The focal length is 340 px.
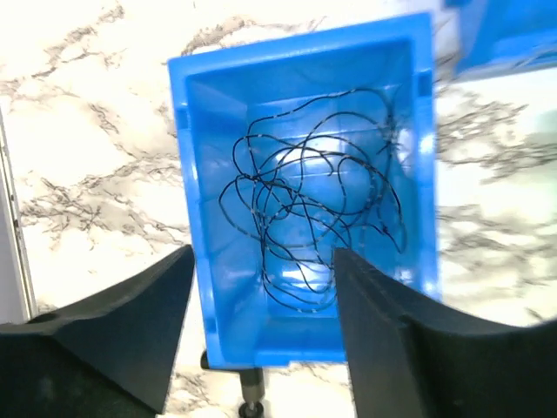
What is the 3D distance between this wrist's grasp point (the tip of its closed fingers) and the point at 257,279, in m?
0.169

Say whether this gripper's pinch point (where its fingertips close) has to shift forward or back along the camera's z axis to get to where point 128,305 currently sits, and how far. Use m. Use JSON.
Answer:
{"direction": "back", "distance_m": 0.067}

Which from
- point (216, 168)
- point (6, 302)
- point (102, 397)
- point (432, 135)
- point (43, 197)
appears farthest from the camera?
point (6, 302)

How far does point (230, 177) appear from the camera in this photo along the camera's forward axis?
0.267 m

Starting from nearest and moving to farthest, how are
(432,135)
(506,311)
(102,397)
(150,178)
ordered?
(102,397) < (432,135) < (506,311) < (150,178)

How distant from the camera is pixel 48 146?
0.365 meters

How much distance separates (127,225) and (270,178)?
0.544 ft

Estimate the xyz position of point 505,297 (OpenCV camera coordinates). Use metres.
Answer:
(0.194, 0.073, 0.292)

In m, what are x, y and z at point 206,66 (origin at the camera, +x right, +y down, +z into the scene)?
(-0.044, -0.087, 0.201)

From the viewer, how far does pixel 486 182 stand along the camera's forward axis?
11.06 inches

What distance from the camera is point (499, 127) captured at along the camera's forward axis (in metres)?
0.272

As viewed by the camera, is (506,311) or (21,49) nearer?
(506,311)

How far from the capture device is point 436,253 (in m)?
0.191

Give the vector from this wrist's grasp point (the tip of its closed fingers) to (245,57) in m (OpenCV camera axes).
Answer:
(-0.014, -0.108, 0.046)

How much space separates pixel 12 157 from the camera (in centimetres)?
37.7

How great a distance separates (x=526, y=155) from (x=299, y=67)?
0.201 metres

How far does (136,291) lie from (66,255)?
14.01 inches

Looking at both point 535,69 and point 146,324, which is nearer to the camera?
point 146,324

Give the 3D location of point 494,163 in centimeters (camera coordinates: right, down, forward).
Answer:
(17.6, -4.1, 27.7)

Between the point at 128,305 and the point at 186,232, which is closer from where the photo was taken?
the point at 128,305

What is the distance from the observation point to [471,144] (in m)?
0.279

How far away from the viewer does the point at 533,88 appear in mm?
263

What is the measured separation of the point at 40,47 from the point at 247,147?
24.9 cm

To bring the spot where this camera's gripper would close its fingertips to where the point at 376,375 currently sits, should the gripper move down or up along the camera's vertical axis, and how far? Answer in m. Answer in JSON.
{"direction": "down", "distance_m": 0.022}

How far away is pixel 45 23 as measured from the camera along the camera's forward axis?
0.343 metres

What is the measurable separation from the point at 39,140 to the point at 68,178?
52 mm
